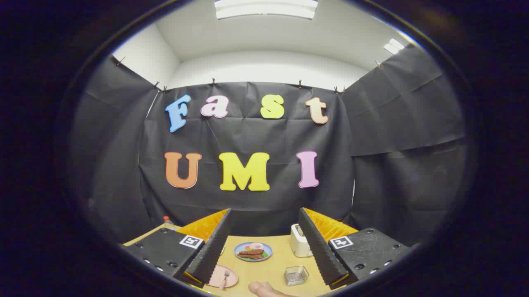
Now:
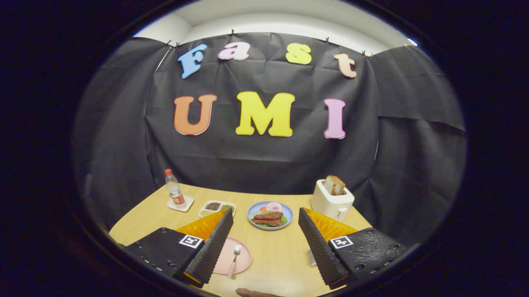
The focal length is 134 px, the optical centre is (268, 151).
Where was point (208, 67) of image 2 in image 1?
[192, 122]
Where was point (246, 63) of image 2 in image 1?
[225, 121]
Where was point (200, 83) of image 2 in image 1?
[186, 139]
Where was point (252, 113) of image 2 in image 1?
[233, 172]
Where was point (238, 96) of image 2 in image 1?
[219, 157]
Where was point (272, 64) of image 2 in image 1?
[248, 122]
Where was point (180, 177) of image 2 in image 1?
[175, 221]
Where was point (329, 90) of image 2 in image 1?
[301, 141]
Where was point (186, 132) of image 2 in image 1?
[177, 185]
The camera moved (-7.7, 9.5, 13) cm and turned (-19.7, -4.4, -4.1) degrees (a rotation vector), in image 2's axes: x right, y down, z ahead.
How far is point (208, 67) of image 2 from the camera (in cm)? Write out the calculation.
Same point in image 1: (192, 122)
Lens distortion: too large to triangulate
Depth by eye ≈ 67.1 cm
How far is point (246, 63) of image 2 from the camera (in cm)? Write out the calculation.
Same point in image 1: (225, 121)
Lens distortion: too large to triangulate
Depth by eye ≈ 68.4 cm
